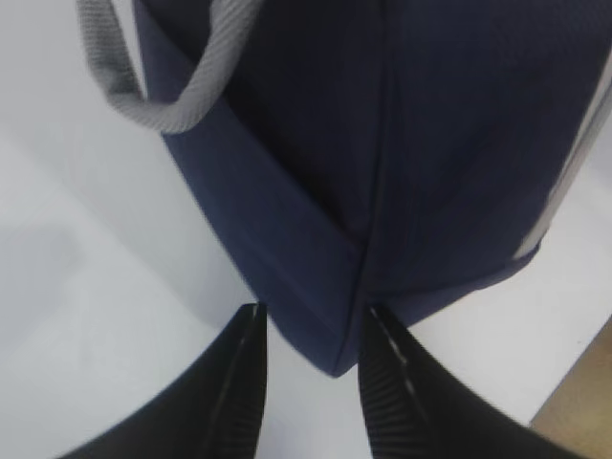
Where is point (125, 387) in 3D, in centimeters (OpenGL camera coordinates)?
(-10.3, -9.9, -27.2)

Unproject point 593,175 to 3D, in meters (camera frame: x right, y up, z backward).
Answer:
(0.245, 0.033, -0.405)

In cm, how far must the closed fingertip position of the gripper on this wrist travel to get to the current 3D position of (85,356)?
20.6

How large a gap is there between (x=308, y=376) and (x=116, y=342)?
11.7 centimetres

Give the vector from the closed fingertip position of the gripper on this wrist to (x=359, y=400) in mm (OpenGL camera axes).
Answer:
(31, -85, -175)

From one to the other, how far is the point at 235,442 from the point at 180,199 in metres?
0.261

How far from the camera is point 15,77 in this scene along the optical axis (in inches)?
11.59

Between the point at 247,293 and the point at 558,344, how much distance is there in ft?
0.741

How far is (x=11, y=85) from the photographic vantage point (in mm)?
294

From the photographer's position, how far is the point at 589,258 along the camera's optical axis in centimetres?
37.3

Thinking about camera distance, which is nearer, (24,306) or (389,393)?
(389,393)

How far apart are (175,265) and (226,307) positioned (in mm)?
43

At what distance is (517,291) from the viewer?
34.9 centimetres

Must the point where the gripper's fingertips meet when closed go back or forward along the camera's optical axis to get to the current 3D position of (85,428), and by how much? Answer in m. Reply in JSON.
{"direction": "forward", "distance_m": 0.139}

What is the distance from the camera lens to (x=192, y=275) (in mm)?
304

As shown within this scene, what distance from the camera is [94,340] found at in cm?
27.7

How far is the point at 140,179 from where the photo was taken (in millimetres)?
320

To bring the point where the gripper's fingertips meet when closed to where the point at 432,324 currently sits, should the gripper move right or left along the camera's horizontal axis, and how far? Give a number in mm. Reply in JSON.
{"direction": "right", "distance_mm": 85}

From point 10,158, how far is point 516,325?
35.7 centimetres

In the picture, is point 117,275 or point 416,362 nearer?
point 416,362

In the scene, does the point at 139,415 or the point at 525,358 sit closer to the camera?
the point at 139,415

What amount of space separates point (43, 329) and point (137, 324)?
0.167ft

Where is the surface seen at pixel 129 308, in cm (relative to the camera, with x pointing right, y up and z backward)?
(-10.7, -5.8, -28.8)

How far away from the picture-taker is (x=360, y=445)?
28.6 centimetres

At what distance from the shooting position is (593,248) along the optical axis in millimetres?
377
